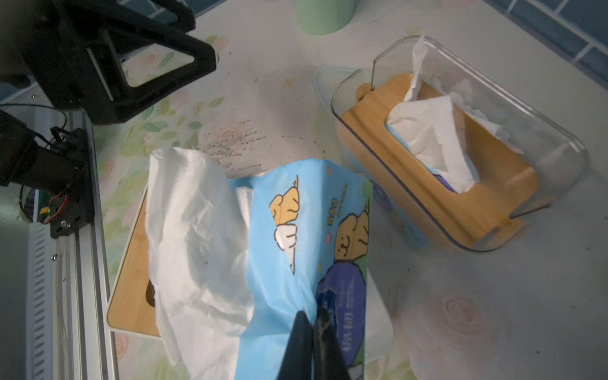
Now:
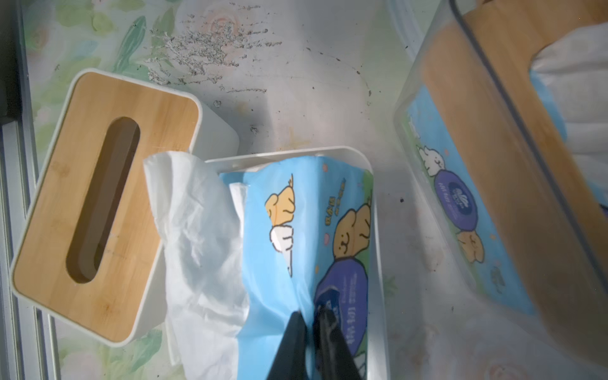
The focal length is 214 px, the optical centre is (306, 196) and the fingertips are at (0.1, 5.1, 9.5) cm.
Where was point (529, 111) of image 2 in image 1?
[389, 142]
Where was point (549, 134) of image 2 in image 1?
[401, 149]
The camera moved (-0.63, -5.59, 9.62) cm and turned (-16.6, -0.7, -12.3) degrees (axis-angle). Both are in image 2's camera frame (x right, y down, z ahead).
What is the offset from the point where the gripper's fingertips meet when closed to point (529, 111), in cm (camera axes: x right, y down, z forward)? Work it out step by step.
In image 1: (389, 142)
Lens distortion: small
Without the rotation = (389, 142) rotated by (16.6, 0.7, 12.3) degrees = (420, 92)
Disparity in x = 420 - 529 = -109 px
Pixels from centre = 420 - 306 = 114 px
Depth = (focal length * move right - pixels from centre * move ahead) / disparity = (214 * (-0.63) - 114 * 9.62) / (-109) = (-134.82 - 1096.68) / (-109) = -1231.5 / (-109) = 11.3 cm
Right of the camera: about 11.8 cm
Down from the camera: about -4.2 cm
From the fingertips = (right, down, depth) - fingertips = (11.8, -4.2, 11.3) - (0.1, 5.1, 9.5) = (11.7, -9.3, 1.8) cm
Between the fingers? no
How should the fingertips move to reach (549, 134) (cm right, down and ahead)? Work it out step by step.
In image 1: (401, 149)
Lens distortion: small
Without the rotation = (401, 149) rotated by (16.6, 0.7, 12.3) degrees = (430, 103)
Disparity in x = 430 - 549 = -119 px
Pixels from centre = 430 - 306 = 124 px
Depth = (focal length * move right - pixels from centre * move ahead) / disparity = (214 * (-0.63) - 124 * 9.62) / (-119) = (-134.82 - 1192.88) / (-119) = -1327.7 / (-119) = 11.2 cm
Right of the camera: about 12.7 cm
Down from the camera: about -3.0 cm
From the fingertips = (right, down, depth) - fingertips = (12.7, -3.0, 11.2) - (0.1, 5.1, 9.5) = (12.6, -8.1, 1.7) cm
Between the fingers? no
